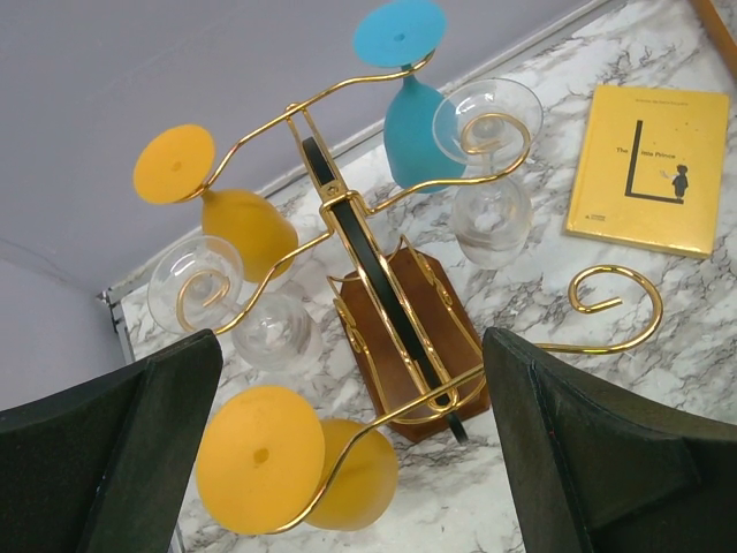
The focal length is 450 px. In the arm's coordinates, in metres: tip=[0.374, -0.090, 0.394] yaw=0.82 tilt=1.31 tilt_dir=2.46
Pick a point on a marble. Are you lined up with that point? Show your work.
Marble: at (451, 506)
Spot straight below the gripper: (446, 441)
Offset right in the image ≈ 0.001 m
Offset up in the image ≈ -0.063 m
Image right, in the arm's axes = (cos(yaw), sin(yaw)) = (cos(0.82), sin(0.82)) = (0.682, 0.731)
Image up, in the arm's axes = (-sin(yaw), cos(yaw)) = (-0.731, 0.682)
Move = offset right × image right + offset up × image up = 0.001 × (0.682, 0.731) + (-0.063) × (-0.731, 0.682) = (0.047, -0.042) m
Goal = tip + move = (0.374, -0.090) + (0.047, -0.042) = (0.421, -0.132) m
Distance to move = √(0.047² + (-0.042)²) = 0.063 m
Lined up (within 0.02 m)? 0.063 ≥ 0.02, so no
